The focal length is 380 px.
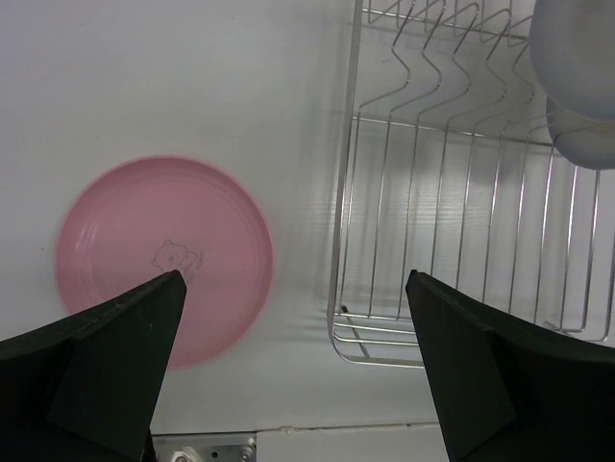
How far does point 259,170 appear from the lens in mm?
377

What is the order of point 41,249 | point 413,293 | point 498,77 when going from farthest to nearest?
point 498,77
point 41,249
point 413,293

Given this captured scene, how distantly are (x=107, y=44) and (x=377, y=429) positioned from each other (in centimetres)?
46.8

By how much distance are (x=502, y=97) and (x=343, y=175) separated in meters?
0.20

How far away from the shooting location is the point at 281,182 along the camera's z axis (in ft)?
1.24

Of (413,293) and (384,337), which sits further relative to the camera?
(384,337)

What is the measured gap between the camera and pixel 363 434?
15.19 inches

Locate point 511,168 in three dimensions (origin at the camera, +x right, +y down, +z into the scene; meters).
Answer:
(0.218, -0.068, 0.406)

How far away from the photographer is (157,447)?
36.2 centimetres

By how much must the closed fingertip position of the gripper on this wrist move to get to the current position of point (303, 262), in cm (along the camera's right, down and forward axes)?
(-0.1, 1.3, 23.3)

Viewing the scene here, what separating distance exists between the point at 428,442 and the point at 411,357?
3.62 inches

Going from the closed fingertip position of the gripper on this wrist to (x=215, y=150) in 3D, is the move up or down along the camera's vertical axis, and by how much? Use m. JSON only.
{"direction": "up", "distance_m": 0.098}

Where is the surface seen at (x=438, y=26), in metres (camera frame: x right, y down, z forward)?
(0.135, -0.217, 0.396)

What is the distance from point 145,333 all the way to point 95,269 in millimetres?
286

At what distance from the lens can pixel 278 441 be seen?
1.229ft

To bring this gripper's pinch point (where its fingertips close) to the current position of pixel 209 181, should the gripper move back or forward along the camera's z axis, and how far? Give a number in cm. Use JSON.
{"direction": "forward", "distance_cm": 21.4}

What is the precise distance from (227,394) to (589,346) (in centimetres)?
35.9

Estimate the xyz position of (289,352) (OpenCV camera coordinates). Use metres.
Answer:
(-0.022, 0.123, 0.381)

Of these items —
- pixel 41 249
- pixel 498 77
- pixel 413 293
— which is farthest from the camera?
pixel 498 77

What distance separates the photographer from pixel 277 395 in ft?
1.25

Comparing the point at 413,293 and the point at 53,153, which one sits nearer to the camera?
the point at 413,293

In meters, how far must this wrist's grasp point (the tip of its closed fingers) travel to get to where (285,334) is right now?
0.25

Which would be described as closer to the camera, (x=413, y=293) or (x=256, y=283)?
(x=413, y=293)

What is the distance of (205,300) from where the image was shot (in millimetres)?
366

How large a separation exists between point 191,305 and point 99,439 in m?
0.28

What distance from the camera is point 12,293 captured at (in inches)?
13.81

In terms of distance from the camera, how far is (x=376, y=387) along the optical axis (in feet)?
1.28
